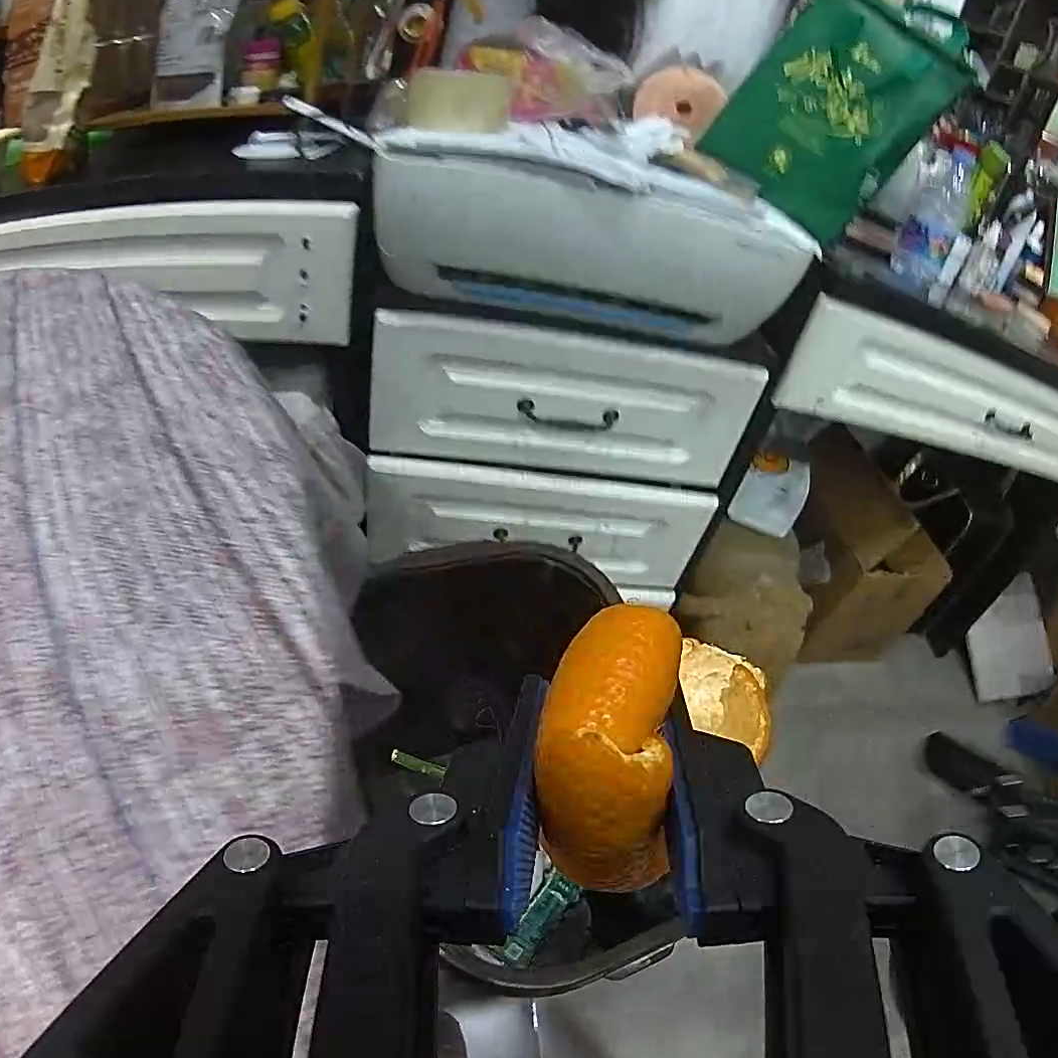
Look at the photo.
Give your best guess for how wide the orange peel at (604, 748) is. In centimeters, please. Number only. 2.1
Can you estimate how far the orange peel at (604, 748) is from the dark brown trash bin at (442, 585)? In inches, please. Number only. 15.0
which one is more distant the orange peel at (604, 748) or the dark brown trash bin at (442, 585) dark brown trash bin
